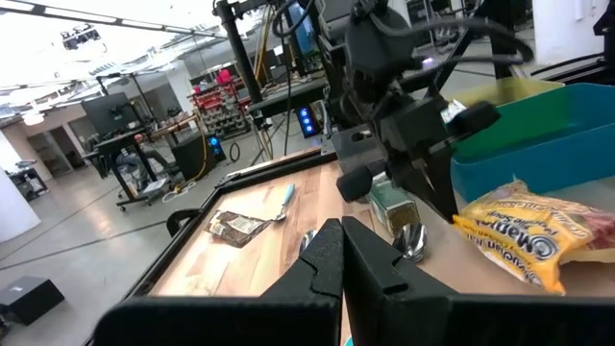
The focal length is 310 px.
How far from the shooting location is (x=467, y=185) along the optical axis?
38.2 cm

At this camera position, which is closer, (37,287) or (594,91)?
(594,91)

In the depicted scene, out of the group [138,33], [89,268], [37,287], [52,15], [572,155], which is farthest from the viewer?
[138,33]

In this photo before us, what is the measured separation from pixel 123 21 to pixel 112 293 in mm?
3820

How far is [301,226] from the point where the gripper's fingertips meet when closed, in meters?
0.410

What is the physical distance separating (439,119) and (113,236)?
398.0 centimetres

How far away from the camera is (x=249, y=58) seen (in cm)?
131.1

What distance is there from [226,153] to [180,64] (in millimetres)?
1582

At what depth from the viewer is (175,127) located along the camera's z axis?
452.0 cm

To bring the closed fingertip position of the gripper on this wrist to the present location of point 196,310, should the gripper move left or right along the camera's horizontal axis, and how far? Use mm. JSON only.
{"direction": "left", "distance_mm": 23}

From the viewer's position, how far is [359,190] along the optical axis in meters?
0.338

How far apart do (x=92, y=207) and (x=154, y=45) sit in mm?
2699

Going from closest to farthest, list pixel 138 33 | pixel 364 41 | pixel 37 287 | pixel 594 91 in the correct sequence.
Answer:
pixel 364 41 → pixel 594 91 → pixel 37 287 → pixel 138 33

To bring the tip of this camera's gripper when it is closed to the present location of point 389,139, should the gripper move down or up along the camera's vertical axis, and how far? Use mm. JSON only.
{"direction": "up", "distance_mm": 57}

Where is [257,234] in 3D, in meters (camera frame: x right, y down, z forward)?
(-0.092, 0.100, 0.540)

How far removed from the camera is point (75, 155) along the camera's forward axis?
5078mm

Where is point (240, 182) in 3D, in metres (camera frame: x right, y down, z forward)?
(-0.179, 0.016, 0.802)

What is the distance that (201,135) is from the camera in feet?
14.635

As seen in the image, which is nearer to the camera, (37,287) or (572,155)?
(572,155)

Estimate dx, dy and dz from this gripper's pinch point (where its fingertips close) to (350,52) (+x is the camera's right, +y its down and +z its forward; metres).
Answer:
(0.027, -0.134, 0.179)

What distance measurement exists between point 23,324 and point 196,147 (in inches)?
104.00

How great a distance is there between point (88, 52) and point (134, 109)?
5.578 feet

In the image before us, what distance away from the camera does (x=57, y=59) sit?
4.416m

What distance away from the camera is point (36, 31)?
421.7 cm

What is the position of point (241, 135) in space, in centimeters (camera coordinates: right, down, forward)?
(-120.0, -70.1, 545.6)

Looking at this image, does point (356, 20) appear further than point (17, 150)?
No

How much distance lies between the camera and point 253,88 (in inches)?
49.30
